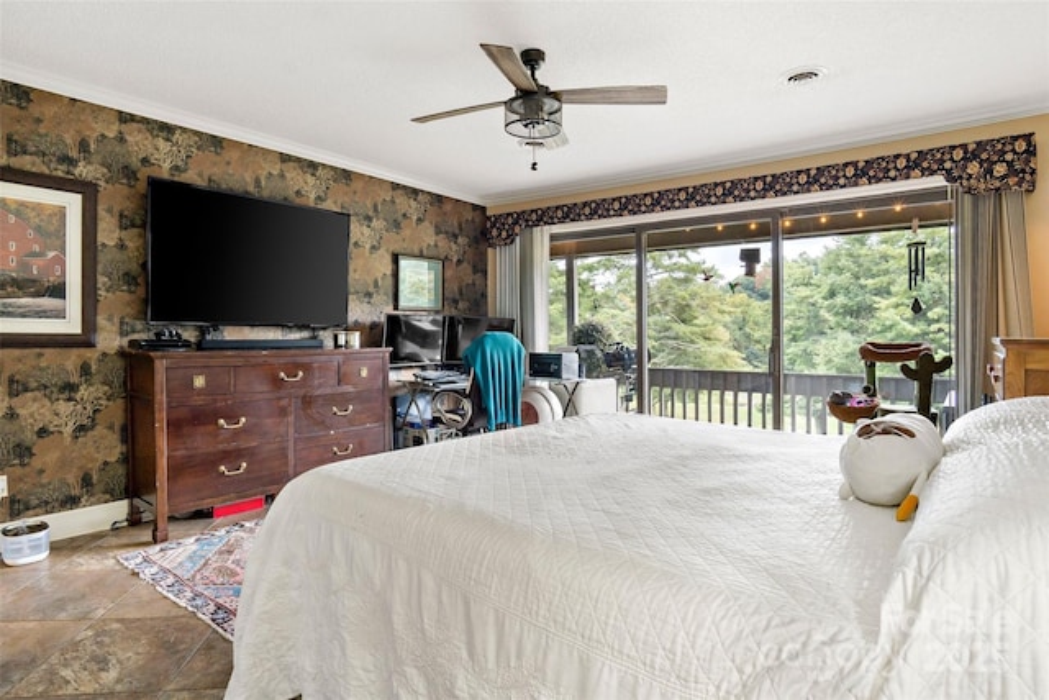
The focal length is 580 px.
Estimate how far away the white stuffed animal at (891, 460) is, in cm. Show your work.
Endpoints: (897, 412), (898, 521)
Physical size ≈ 25.9 cm
Size in the image = √((898 − 897)² + (521 − 412)²) = 109 px
Distance = focal length × physical size ÷ size in the image = 580 × 25.9 ÷ 109 = 137.8 cm
